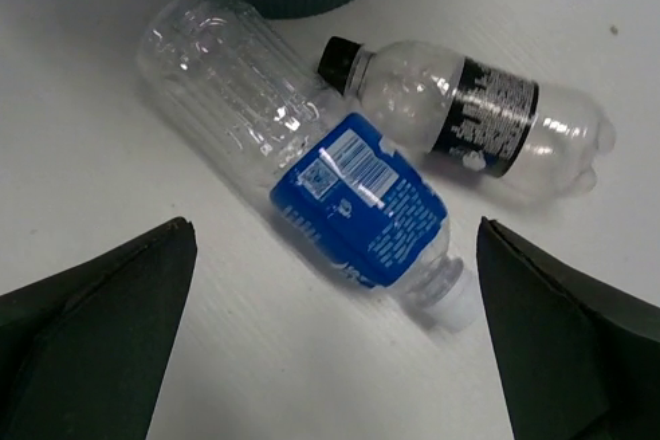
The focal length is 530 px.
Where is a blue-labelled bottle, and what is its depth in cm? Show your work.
Location: (274, 130)
Opposite edges: (158, 15), (471, 321)
Span in the image = √((471 − 158)² + (321 − 15)²) = 438 px
True span ≈ 20.7 cm
Depth = focal length × true span ÷ span in the image = 530 × 20.7 ÷ 438 = 25.0 cm
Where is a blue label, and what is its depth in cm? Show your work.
Location: (352, 195)
Opposite edges: (308, 151), (415, 258)
Span in the image = √((415 − 308)² + (258 − 151)²) = 151 px
True span ≈ 6.9 cm
Depth = focal length × true span ÷ span in the image = 530 × 6.9 ÷ 151 = 24.2 cm
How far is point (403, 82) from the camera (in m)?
0.26
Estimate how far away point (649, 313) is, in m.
0.08
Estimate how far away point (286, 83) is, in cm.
24.8
